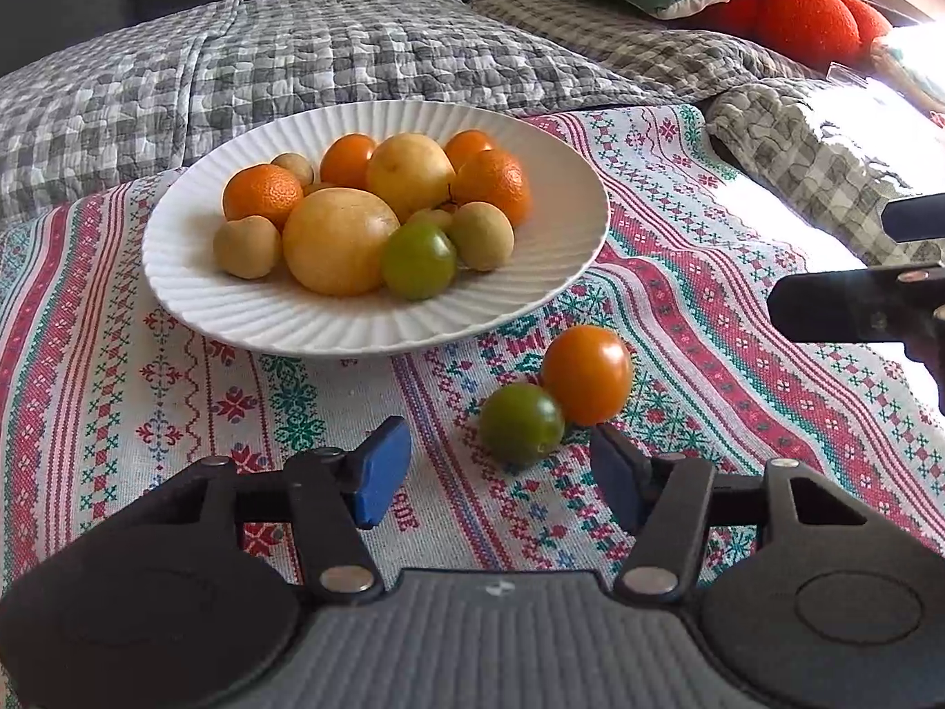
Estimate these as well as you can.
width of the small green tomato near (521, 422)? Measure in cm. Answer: 2.7 cm
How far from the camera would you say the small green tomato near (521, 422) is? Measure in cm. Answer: 15.9 cm
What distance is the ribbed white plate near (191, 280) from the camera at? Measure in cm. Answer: 17.5 cm
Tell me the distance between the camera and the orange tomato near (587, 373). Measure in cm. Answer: 17.1 cm
